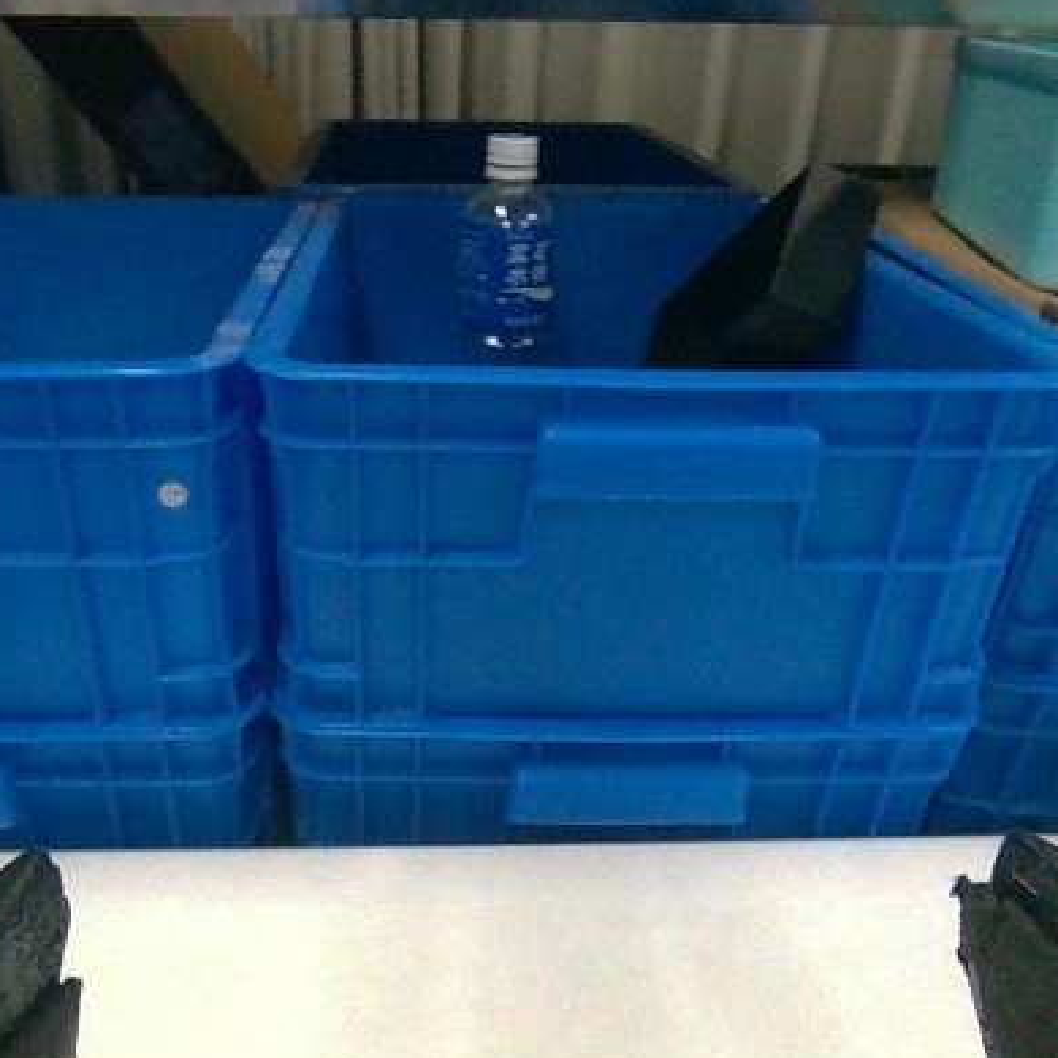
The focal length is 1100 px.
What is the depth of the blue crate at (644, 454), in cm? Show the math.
Actual span ~ 29.6 cm
Edge pixels: (273, 448), (1049, 461)
Apparent span = sqrt((1049 - 273)**2 + (461 - 448)**2) = 776 px
Depth = focal length * actual span / apparent span = 1100 * 29.6 / 776 = 42.0 cm
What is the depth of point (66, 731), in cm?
45.9
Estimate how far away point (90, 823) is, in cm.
49.1
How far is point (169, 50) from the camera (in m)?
1.157
